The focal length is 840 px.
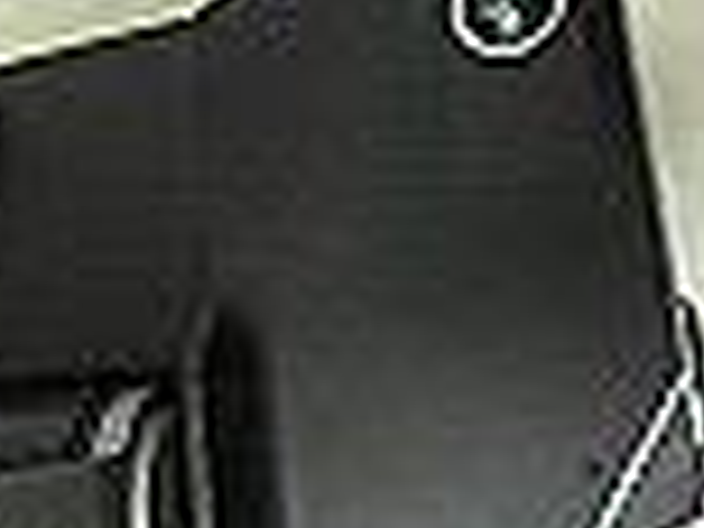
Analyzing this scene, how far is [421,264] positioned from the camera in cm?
44.6

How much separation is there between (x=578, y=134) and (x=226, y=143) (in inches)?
7.16

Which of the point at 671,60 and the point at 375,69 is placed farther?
the point at 671,60

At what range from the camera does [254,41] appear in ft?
1.574

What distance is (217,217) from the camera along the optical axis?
0.464 metres

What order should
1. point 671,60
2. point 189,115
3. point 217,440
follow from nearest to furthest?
1. point 217,440
2. point 189,115
3. point 671,60

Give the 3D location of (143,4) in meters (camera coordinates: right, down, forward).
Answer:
(-0.204, -0.257, 0.803)

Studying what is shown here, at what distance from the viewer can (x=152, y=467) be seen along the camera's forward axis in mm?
375

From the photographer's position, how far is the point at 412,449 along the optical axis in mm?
429

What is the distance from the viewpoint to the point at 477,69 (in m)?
0.456

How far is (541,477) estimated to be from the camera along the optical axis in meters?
0.421

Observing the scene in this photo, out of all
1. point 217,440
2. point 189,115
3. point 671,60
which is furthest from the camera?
point 671,60

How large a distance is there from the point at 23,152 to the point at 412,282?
295mm

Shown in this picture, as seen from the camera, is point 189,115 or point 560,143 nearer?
point 560,143

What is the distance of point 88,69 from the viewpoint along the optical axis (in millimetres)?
564

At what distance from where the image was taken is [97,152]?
541 mm

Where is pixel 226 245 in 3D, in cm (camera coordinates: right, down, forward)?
(-6.9, -1.0, 46.0)

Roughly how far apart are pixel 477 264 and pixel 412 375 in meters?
0.065

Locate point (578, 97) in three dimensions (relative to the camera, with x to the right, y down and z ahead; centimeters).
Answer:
(10.9, -8.3, 44.6)

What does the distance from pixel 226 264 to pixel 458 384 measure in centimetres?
13.6

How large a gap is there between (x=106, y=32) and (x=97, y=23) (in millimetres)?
15

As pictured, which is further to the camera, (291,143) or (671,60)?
(671,60)
